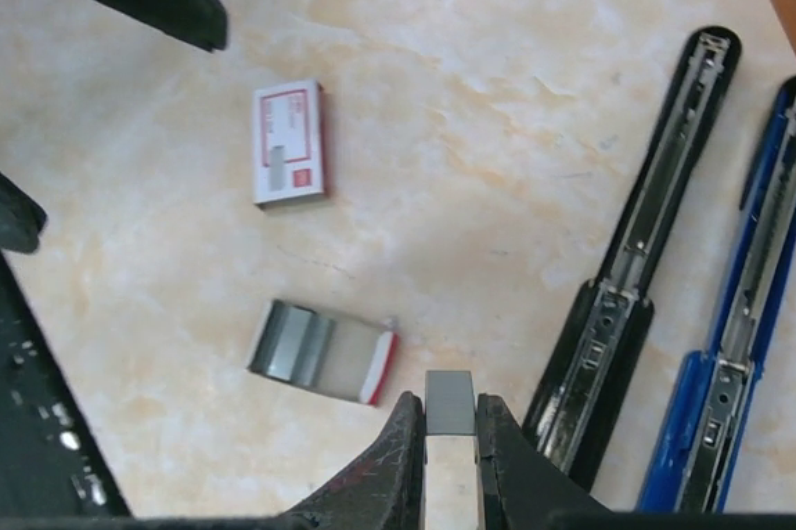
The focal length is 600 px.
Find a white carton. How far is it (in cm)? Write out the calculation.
Location: (287, 105)
Opposite edges: (253, 144), (321, 141)
Apparent size = sqrt((321 - 253)^2 + (144 - 141)^2) = 68 px
True size: about 3.9 cm
Distance = focal length * true size / apparent size = 600 * 3.9 / 68 = 34.4 cm
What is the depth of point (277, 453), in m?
0.298
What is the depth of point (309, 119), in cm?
32.4
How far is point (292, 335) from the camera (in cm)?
30.2
